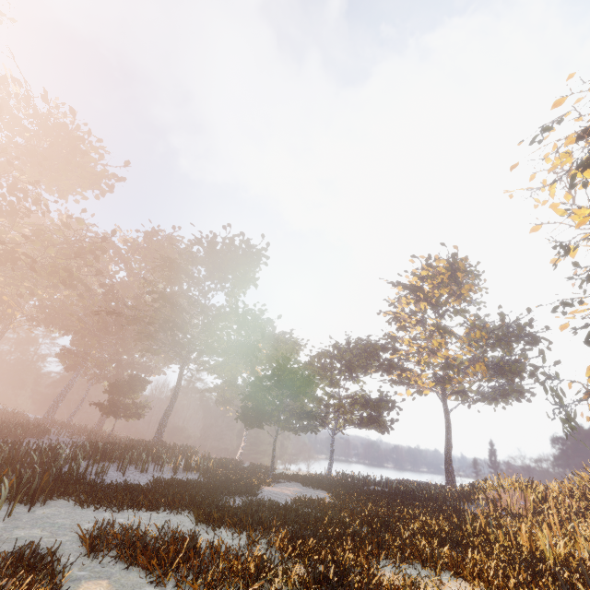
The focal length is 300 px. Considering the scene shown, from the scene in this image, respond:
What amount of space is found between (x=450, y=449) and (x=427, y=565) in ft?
123

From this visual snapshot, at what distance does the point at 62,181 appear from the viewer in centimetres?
3972

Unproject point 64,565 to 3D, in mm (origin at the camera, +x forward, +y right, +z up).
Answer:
(5238, -4101, -4804)

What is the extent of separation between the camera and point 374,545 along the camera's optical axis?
8625 mm

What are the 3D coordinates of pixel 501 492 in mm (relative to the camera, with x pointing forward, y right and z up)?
(22156, 15475, -14852)

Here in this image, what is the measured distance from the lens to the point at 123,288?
51094mm

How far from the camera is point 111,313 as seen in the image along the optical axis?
33156 mm

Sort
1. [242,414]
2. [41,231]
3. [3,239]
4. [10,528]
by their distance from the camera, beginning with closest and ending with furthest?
[10,528] < [242,414] < [3,239] < [41,231]

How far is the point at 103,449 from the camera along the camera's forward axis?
63.5 ft

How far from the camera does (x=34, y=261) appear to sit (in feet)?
96.6

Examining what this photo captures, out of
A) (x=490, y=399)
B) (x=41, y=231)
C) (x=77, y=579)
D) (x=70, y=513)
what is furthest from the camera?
(x=490, y=399)

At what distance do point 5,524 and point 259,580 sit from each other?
265 inches

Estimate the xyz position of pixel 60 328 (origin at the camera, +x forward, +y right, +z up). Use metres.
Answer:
(46.97, -37.35, -5.36)

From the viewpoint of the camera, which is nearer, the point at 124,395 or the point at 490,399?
the point at 124,395

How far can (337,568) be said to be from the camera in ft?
22.4

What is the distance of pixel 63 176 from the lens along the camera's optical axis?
38.6 m

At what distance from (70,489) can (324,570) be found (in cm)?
973

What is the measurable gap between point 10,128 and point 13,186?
10791mm

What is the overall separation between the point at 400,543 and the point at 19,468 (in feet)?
49.5

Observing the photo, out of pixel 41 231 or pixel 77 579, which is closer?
pixel 77 579

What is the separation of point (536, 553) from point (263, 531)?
387 inches

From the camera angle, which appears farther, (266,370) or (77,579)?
(266,370)

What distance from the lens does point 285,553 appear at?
790cm
